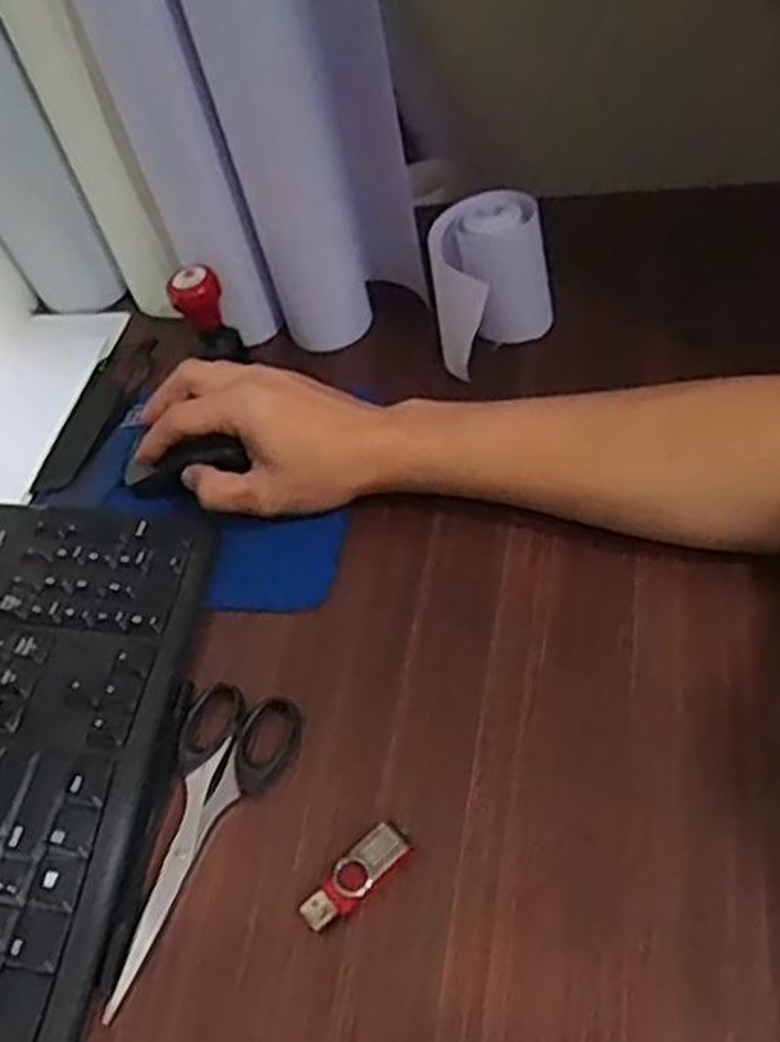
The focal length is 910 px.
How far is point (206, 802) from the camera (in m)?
0.417
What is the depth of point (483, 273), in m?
0.530
